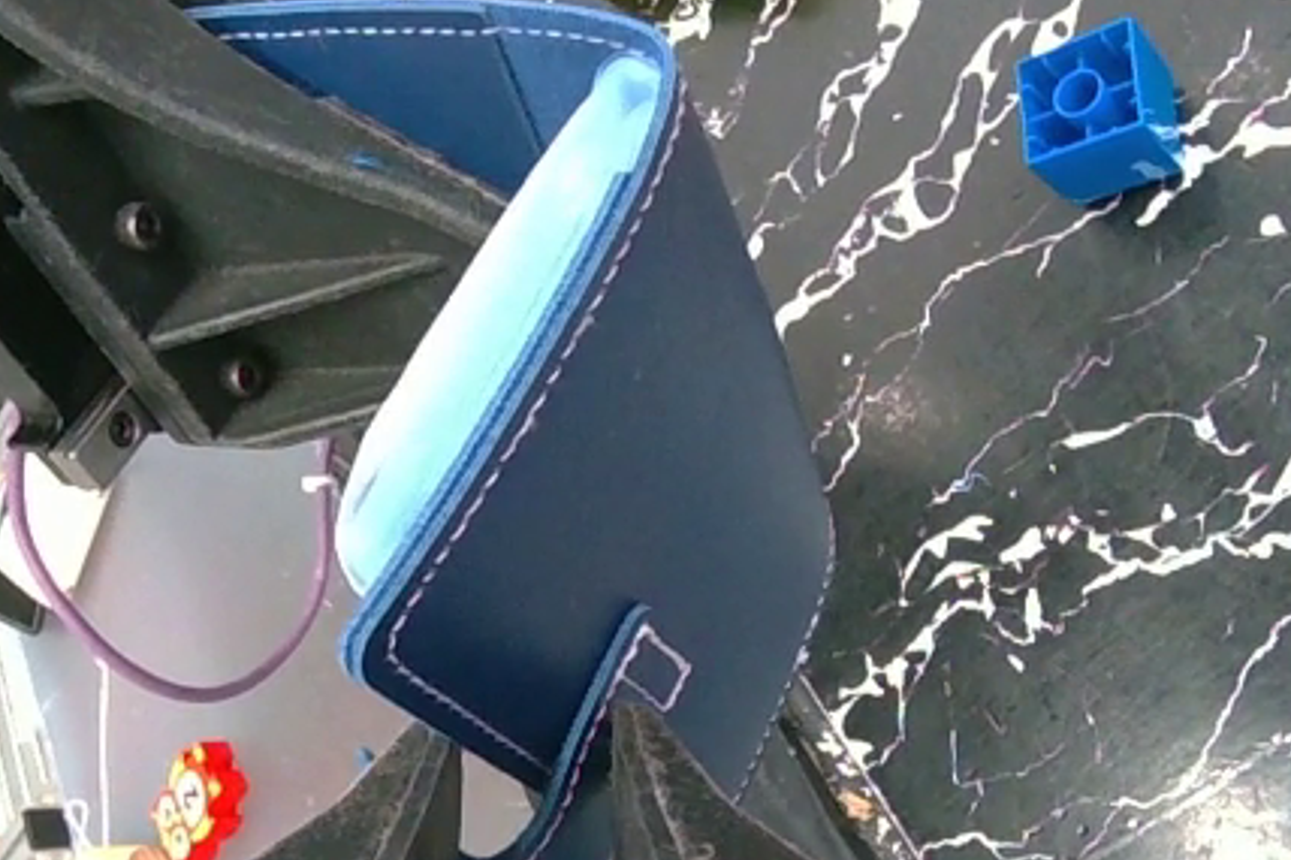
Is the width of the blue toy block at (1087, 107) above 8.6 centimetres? nope
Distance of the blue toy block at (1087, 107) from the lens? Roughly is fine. 32 centimetres
